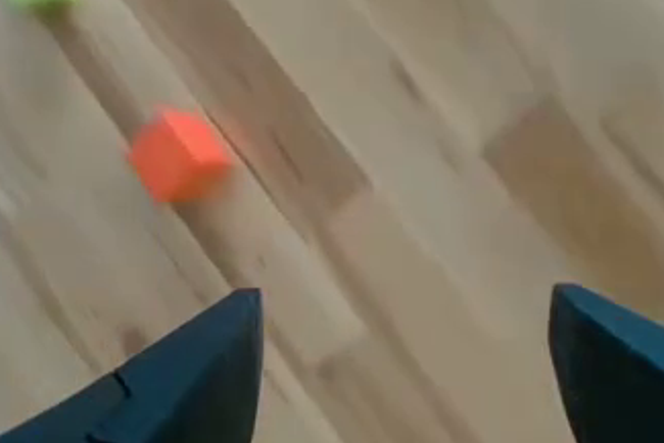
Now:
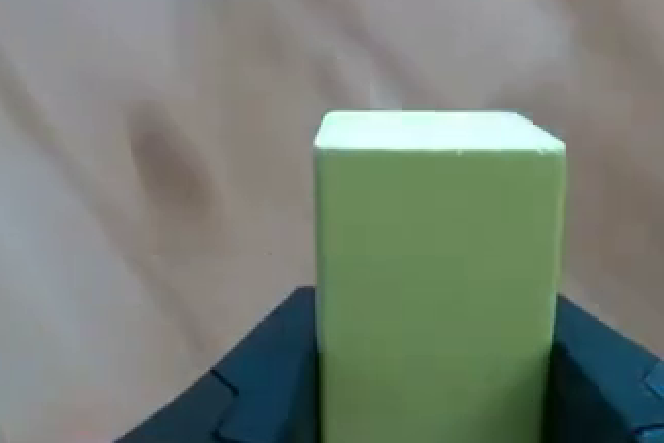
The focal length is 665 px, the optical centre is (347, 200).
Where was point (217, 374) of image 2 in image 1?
on the gripper
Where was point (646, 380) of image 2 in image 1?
on the gripper
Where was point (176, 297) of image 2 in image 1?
hidden
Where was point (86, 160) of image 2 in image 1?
[92, 345]
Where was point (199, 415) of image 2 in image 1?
on the gripper
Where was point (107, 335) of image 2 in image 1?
out of view
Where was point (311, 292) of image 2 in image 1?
on the gripper
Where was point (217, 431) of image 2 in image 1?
on the gripper
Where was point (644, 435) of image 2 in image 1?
on the gripper
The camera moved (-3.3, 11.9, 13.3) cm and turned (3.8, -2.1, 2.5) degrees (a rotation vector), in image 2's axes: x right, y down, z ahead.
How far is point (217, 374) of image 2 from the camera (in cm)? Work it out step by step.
Same point in image 1: it moves with the camera, so can't triangulate
Estimated depth ≈ 7.4 cm
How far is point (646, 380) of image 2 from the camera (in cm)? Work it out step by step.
Same point in image 1: it moves with the camera, so can't triangulate
Estimated depth ≈ 7.2 cm
